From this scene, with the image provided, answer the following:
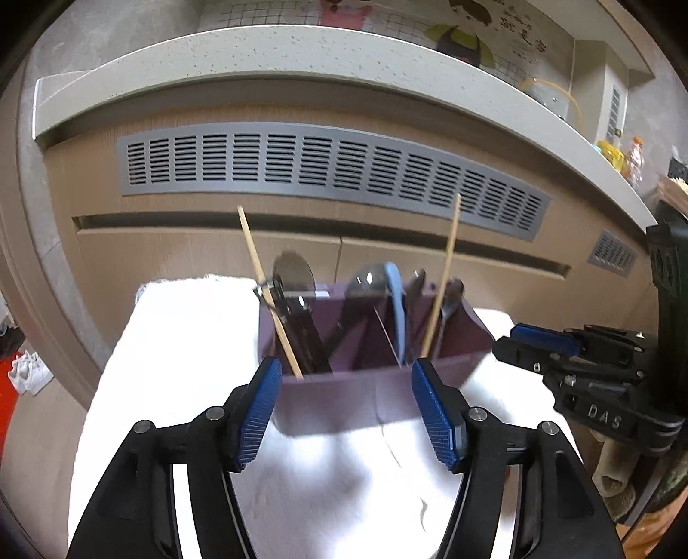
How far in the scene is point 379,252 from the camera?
1.084 feet

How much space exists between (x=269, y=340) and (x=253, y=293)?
0.594ft

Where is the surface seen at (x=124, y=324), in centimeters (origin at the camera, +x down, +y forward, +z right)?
(6.5, 37.2, -42.2)

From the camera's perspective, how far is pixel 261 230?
307mm

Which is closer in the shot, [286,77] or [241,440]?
[241,440]

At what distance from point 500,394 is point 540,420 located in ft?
0.24

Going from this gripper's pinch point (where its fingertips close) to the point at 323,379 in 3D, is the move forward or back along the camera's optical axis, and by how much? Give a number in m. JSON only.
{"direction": "forward", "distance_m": 0.023}

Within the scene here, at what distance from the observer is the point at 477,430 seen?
0.06m

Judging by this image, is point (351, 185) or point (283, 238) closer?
point (351, 185)

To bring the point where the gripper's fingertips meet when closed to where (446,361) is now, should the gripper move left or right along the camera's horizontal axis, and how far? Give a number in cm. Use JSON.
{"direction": "right", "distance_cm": 7.2}

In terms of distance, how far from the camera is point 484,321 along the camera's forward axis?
14.91 inches

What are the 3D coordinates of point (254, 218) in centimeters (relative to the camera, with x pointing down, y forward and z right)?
(-8.6, 29.3, -10.8)

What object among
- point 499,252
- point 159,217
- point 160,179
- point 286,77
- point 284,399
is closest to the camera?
point 284,399

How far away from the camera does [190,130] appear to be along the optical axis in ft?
0.69

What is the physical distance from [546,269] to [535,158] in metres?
0.22

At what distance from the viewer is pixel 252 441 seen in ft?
0.25

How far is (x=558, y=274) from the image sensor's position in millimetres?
384

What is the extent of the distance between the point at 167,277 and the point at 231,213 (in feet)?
0.49

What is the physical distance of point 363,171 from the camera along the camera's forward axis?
261 millimetres

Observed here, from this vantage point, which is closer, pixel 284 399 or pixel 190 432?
pixel 190 432

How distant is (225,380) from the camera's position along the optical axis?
23.8 centimetres

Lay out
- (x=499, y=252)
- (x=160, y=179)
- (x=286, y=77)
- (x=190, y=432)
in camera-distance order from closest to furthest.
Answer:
(x=190, y=432), (x=286, y=77), (x=160, y=179), (x=499, y=252)

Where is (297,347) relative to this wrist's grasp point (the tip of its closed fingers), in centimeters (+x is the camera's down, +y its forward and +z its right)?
(1.1, 7.8, -3.9)

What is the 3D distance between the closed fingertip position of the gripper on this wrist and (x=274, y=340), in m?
0.08

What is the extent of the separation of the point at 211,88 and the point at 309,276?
22.6cm

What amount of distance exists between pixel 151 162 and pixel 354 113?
23.9 centimetres

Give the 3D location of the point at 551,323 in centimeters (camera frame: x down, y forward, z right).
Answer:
(7.3, 45.3, 45.5)
